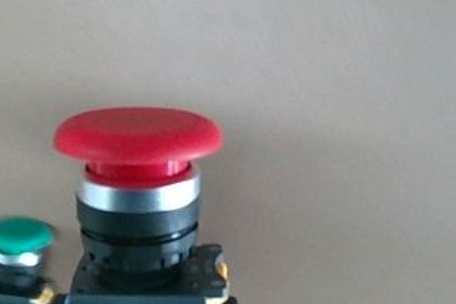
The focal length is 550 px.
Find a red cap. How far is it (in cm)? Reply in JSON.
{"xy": [128, 146], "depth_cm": 12.4}
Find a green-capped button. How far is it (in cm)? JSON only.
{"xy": [17, 233], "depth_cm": 32.9}
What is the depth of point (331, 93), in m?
0.337
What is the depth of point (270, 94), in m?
0.338
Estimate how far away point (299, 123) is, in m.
0.339
